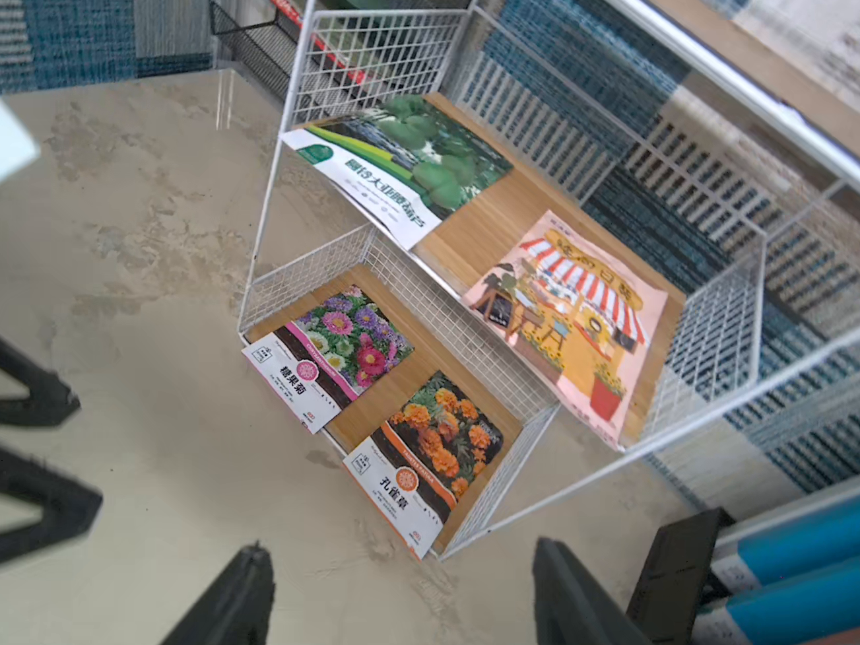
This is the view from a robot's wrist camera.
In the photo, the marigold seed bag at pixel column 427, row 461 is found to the right of the gripper.
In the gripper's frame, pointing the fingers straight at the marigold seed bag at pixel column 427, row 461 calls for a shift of 2.3 centimeters right and 25.3 centimeters down.
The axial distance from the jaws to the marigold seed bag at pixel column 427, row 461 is 29.9 centimeters.
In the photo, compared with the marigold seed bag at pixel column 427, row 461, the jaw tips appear lower.
